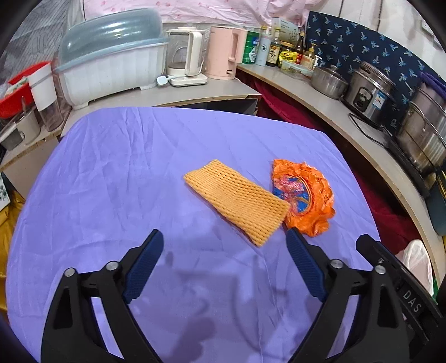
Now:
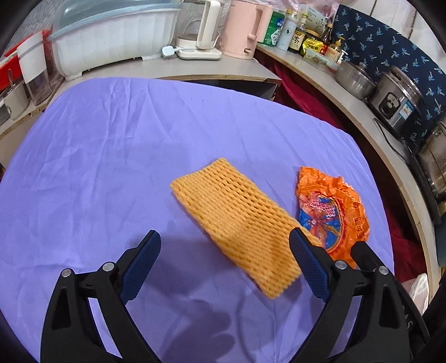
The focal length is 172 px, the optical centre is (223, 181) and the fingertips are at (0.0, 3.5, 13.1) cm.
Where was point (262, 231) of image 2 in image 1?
[246, 201]
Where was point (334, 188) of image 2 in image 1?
[298, 169]
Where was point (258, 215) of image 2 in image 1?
[243, 192]
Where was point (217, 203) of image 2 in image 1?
[215, 186]
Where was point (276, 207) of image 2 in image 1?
[255, 185]
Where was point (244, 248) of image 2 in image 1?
[235, 211]
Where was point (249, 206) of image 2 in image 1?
[236, 186]
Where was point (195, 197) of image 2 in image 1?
[200, 182]
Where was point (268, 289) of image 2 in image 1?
[256, 238]
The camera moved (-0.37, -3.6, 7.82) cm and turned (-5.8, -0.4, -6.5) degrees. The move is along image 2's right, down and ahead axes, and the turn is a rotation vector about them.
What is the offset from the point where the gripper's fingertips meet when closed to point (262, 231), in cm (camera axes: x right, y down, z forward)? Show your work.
Match in image 1: (246, 201)
Lens distortion: small
Corrected for the turn = (246, 201) rotated by (5.8, 0.4, 6.5) degrees = (246, 186)
Shift in y = 186 − 231 = -45 px
Pixels from centre = 186 − 181 = 5 px
Depth = (focal length × move down − pixels from centre × move ahead) / shift = (172 × (-3.6) − 5 × 7.82) / (-45) = (-619.2 − 39.1) / (-45) = -658.3 / (-45) = 14.6 cm
Right of the camera ≈ 3.4 cm
Down from the camera ≈ 4.4 cm
Offset = (right, down, depth) − fingertips = (3.4, 4.4, 14.6) − (0.0, 3.5, 13.1) = (3.4, 0.9, 1.5) cm
Between the fingers? maybe
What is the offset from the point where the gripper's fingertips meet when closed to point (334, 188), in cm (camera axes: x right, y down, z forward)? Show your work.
Match in image 1: (298, 169)
Lens distortion: too large to triangulate
Depth by eye ≈ 16.5 cm
Right of the camera ≈ 12.5 cm
Down from the camera ≈ 0.8 cm
Offset = (right, down, depth) − fingertips = (12.5, 0.8, 16.5) − (0.0, 3.5, 13.1) = (12.5, -2.7, 3.4) cm
Between the fingers? no
